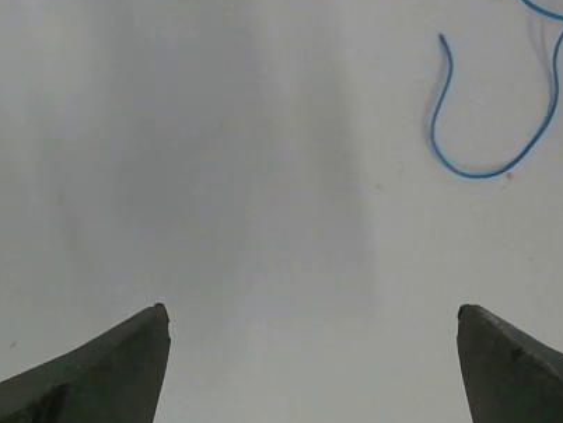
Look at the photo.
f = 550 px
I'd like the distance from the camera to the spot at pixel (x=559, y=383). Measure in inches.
3.5
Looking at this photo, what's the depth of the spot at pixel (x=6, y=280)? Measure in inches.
10.1
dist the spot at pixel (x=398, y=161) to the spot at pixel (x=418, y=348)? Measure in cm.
9.8
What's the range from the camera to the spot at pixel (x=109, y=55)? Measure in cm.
25.5
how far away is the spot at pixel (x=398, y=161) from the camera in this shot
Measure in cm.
27.1
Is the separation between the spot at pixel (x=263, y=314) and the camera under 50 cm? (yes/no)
Yes.
